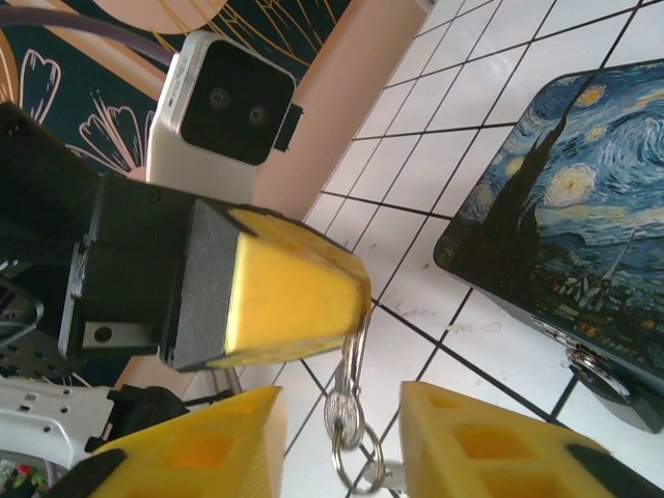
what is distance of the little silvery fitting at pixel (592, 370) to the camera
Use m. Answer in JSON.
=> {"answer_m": 0.171}
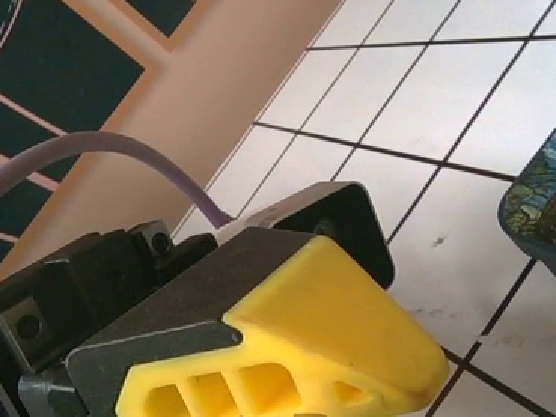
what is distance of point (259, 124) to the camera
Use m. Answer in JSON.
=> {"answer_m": 0.634}
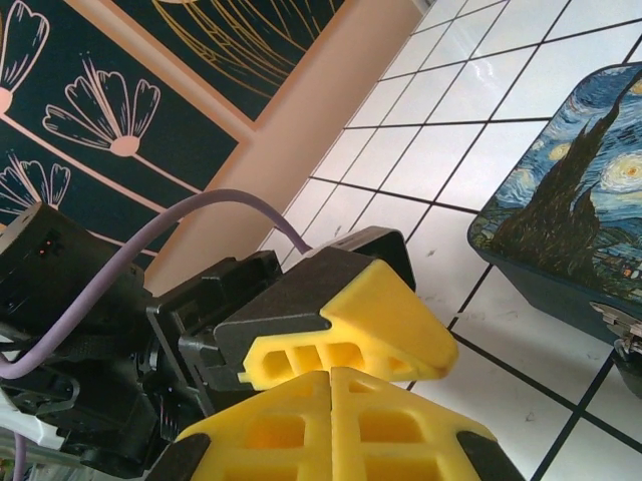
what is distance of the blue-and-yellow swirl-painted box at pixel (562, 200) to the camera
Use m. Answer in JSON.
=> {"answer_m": 0.191}
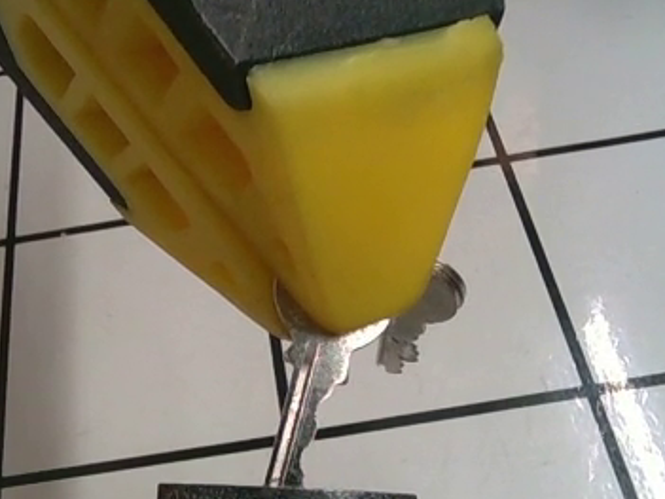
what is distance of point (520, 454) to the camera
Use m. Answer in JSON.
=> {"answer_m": 0.241}
